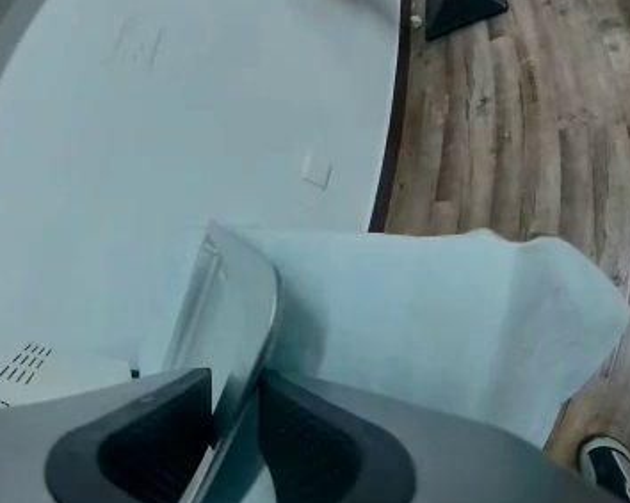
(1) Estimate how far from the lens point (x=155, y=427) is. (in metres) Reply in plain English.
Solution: Roughly 0.064 meters from the viewpoint.
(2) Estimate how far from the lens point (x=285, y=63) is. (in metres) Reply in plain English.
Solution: Roughly 0.721 meters from the viewpoint.
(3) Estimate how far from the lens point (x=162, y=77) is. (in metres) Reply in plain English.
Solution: Roughly 0.522 meters from the viewpoint.
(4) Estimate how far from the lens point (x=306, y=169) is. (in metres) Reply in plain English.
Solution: Roughly 0.802 meters from the viewpoint.
